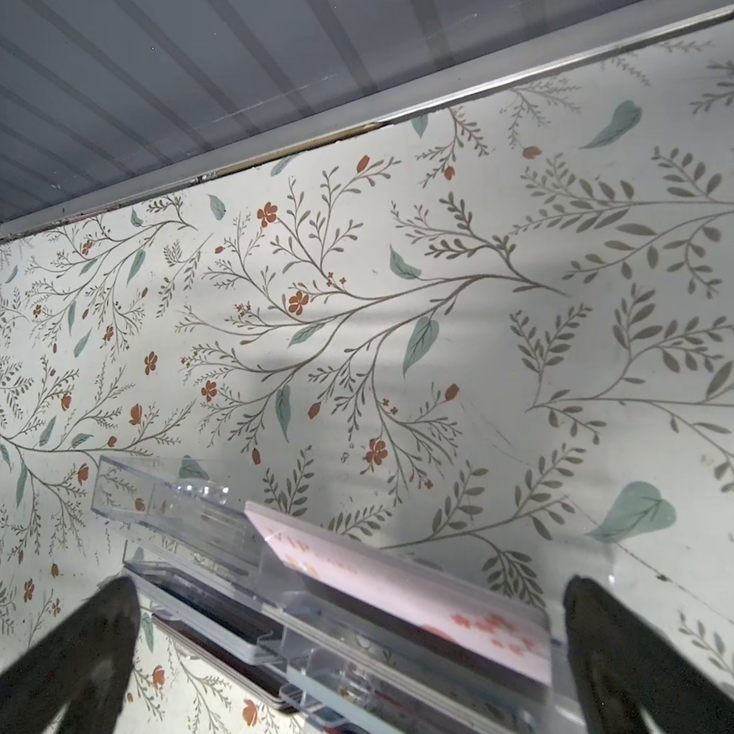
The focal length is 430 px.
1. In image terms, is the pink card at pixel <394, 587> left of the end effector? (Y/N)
N
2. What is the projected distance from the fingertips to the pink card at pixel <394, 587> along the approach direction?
0.012 m
